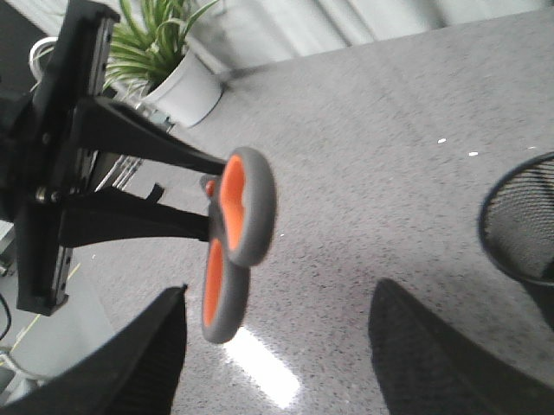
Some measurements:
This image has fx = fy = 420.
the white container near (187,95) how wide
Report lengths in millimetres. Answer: 148 mm
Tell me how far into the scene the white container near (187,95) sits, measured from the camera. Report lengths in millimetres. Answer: 1016 mm
